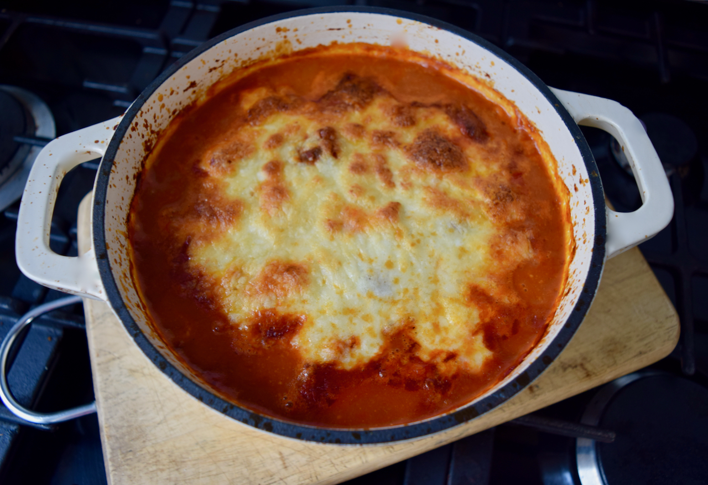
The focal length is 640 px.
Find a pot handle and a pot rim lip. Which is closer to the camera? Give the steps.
Pot handle: pixel (43, 212), depth ≈ 38.4 cm
Pot rim lip: pixel (375, 432), depth ≈ 33.5 cm
Depths: 33.5 < 38.4
Closer: pot rim lip
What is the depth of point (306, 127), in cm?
46.8
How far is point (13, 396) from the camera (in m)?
0.424
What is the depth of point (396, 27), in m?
0.481
